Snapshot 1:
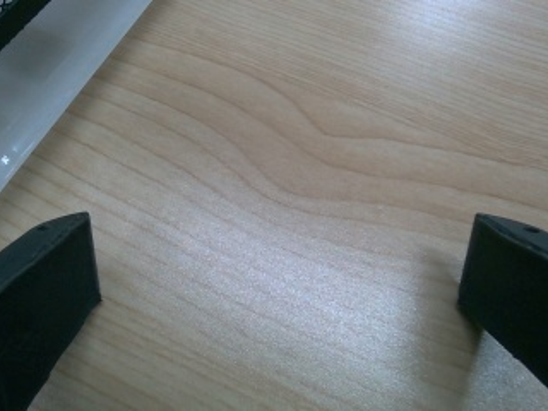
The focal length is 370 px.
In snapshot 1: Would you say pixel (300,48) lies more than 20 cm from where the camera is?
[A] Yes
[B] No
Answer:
B
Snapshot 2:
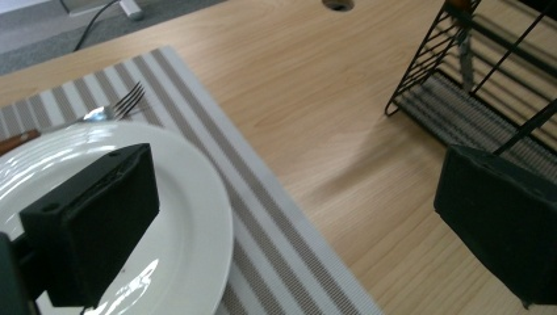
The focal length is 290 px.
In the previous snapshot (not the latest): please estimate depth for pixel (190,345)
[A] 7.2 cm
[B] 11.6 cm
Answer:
B
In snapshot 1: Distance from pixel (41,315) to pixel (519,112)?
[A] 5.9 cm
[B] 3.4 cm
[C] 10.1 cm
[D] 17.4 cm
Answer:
D
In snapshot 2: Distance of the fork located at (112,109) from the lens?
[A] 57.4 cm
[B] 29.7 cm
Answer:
B
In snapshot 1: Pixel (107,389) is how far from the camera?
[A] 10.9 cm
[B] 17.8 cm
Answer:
A
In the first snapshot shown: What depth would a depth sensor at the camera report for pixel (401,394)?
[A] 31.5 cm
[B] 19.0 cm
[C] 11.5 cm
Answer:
C
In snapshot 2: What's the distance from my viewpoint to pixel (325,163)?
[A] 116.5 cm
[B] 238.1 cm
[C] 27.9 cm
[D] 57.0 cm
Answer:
C
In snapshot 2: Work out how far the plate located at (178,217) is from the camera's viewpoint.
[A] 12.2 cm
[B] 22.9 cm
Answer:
B
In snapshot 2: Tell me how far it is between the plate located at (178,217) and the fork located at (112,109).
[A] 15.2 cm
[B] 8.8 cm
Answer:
A
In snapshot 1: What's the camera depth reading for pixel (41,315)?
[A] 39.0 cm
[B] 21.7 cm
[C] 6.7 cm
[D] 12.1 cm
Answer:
C
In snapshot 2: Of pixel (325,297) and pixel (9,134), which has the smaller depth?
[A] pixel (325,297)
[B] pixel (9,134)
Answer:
A
